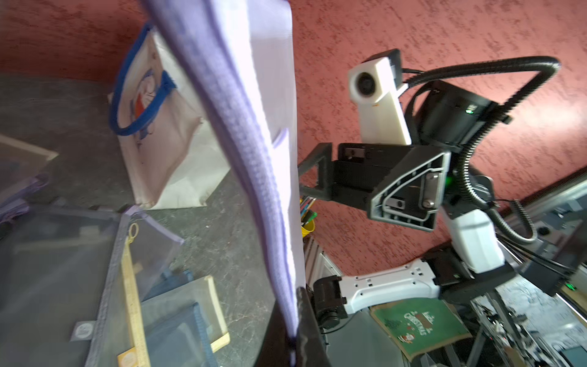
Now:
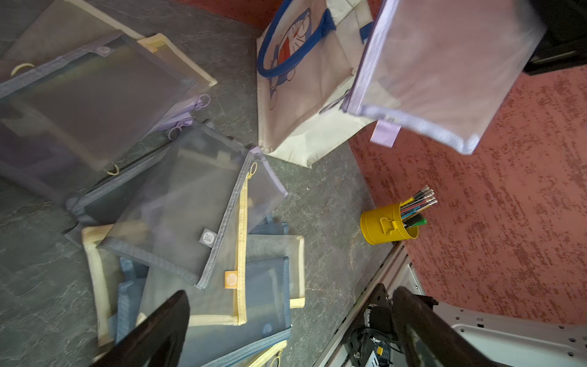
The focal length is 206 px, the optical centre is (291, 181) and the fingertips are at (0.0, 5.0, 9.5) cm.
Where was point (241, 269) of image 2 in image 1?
[140, 343]
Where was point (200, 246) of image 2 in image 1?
[76, 344]
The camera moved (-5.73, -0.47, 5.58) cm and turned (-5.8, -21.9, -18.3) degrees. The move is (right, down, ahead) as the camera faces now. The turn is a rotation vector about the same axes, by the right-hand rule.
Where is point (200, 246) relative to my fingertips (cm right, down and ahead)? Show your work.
Match in image 1: (76, 344)
Lens distortion: small
With the camera's turn undone = (76, 344) rotated by (5.8, 21.9, 18.3) degrees = (180, 235)
Parallax in x = 180 − 200 = -20 px
Pixels from centre = 180 − 291 = -111 px
Depth = (focal length × move right − pixels from centre × move ahead) ÷ parallax = (206 × (-5.73) − (-111) × 5.58) ÷ (-20) = (-1180.38 − (-619.38)) ÷ (-20) = -561 ÷ (-20) = 28.1 cm
Right of the camera ≈ -12.4 cm
Down from the camera ≈ 8.2 cm
From the fingertips = (right, down, depth) − fingertips = (-12.4, 8.2, 28.1) − (0.0, 5.0, 9.5) = (-12.4, 3.2, 18.6) cm
Between the fingers? no
